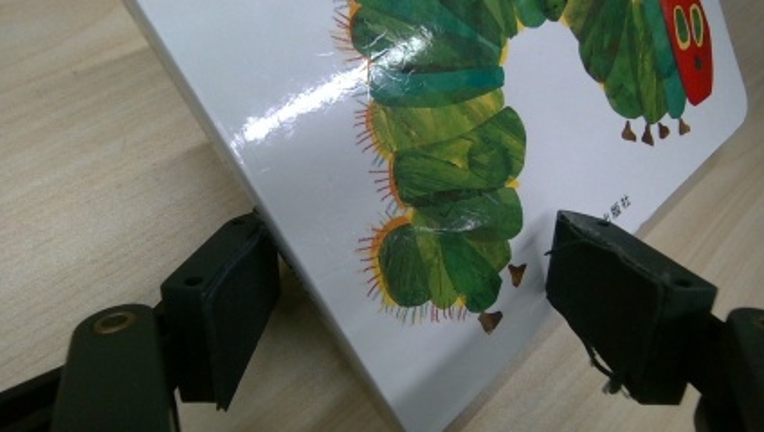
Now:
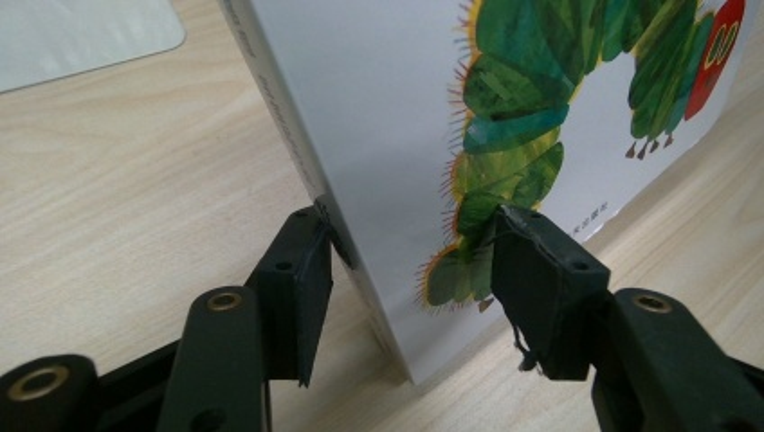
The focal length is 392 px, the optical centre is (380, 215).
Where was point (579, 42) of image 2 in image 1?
moved
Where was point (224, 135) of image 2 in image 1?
[84, 70]
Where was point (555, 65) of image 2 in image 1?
moved
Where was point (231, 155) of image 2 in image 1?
[95, 96]
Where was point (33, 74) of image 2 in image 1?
out of view
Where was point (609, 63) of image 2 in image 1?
moved
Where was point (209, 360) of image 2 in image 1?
on the gripper
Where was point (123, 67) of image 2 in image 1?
out of view
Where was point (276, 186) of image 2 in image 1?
[162, 136]
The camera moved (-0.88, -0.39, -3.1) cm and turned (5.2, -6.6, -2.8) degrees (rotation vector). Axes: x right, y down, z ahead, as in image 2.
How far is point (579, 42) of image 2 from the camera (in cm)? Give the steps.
Match in image 1: it moved, so can't triangulate
Estimated depth: about 8.9 cm
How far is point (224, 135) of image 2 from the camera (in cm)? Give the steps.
Match in image 1: (84, 70)
Lens distortion: small
Without the rotation = (84, 70) rotated by (-5.2, 6.6, 2.8) degrees = (162, 106)
Disparity in x = 162 - 224 = -62 px
Pixels from centre = 162 - 380 = -218 px
Depth = (focal length * move right - pixels from centre * move ahead) / disparity = (392 * (-0.88) - (-218) * (-3.1)) / (-62) = (-344.96 - 675.8) / (-62) = -1020.76 / (-62) = 16.5 cm
